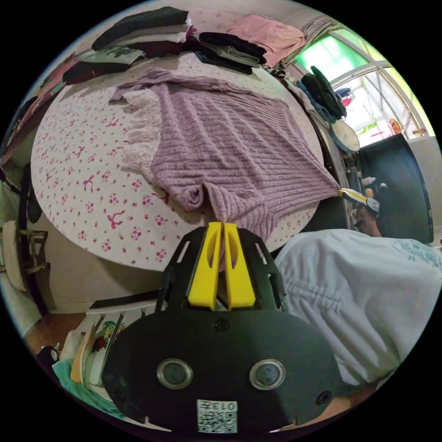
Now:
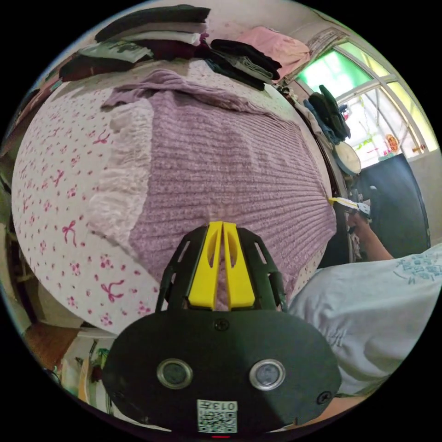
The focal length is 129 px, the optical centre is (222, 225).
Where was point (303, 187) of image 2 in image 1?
[286, 152]
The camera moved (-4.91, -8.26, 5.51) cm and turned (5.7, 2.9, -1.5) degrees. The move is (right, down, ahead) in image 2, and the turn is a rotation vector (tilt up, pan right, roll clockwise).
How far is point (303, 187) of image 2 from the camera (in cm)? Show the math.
Same point in image 1: (286, 152)
Lens distortion: too large to triangulate
Estimated depth ≈ 34.3 cm
